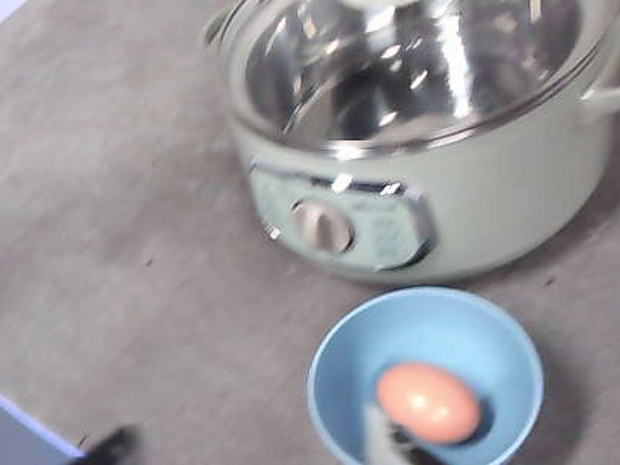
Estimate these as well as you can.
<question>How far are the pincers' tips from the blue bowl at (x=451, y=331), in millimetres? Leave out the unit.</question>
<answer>293</answer>
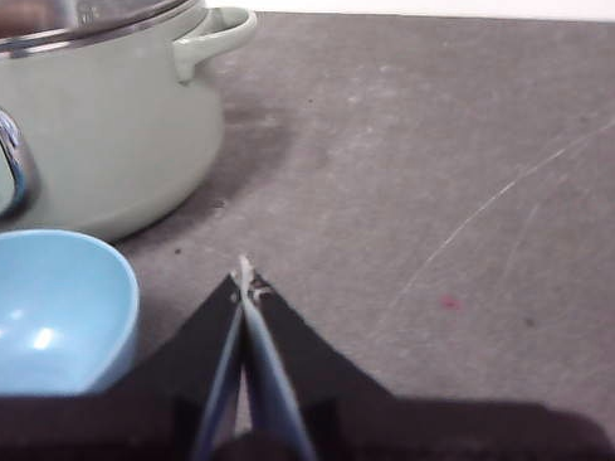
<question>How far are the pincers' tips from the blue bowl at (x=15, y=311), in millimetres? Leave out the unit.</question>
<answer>193</answer>
